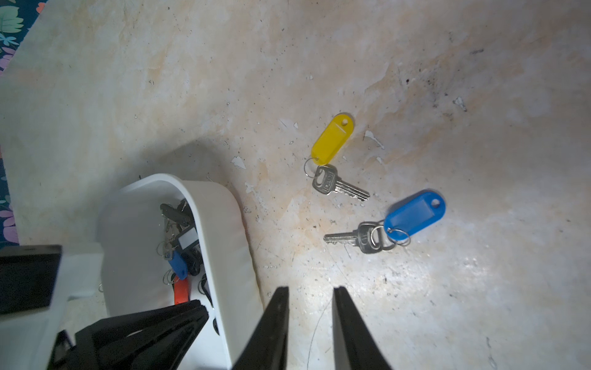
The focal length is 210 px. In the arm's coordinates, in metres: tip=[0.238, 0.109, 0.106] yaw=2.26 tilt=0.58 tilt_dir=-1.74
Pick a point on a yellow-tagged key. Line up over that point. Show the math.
Yellow-tagged key: pixel (337, 133)
Going straight down, the gripper lands at: (346, 238)
Offset right in the image ~ -0.009 m
Offset up in the image ~ 0.088 m
Image right, in the arm's axes = (cos(yaw), sin(yaw)) = (cos(2.26), sin(2.26)) = (-0.636, 0.772)
Image up, in the arm's axes = (-sin(yaw), cos(yaw)) = (-0.772, -0.636)
Move = offset right * image right + offset up * image up = -0.009 * (-0.636, 0.772) + 0.088 * (-0.772, -0.636) = (-0.062, -0.063) m
New position = tip + move = (0.238, 0.109) + (-0.062, -0.063) = (0.176, 0.046) m
Length of the move = sqrt((-0.062)**2 + (-0.063)**2) = 0.088 m
Lined up already (within 0.02 m)? 0.088 >= 0.02, so no
